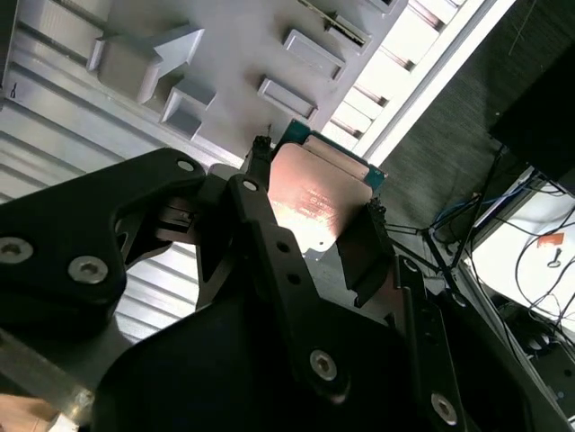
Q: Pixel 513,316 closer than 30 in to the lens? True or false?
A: False.
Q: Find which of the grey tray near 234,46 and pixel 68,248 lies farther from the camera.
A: The grey tray near 234,46.
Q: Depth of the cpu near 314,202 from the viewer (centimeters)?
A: 14.7 cm.
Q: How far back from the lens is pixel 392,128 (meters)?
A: 0.366 m.
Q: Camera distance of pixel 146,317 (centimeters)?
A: 52.2 cm.
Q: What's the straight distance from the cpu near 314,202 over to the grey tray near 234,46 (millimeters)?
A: 235 mm.
